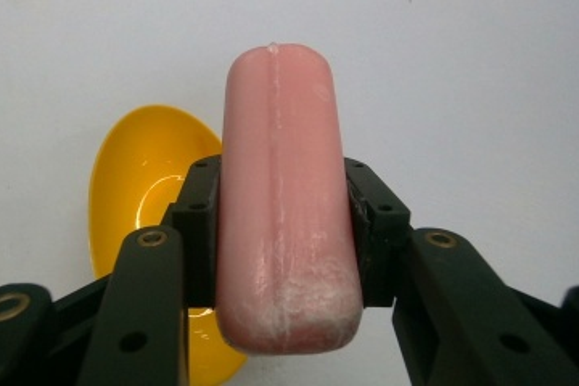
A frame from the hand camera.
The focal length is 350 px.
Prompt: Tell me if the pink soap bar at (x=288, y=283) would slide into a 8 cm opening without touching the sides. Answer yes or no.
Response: Yes

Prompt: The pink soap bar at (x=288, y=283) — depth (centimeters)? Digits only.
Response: 7.4

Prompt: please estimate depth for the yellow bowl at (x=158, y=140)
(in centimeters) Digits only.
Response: 17.9

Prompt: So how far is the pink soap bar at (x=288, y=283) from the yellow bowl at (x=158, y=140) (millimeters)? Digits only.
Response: 128

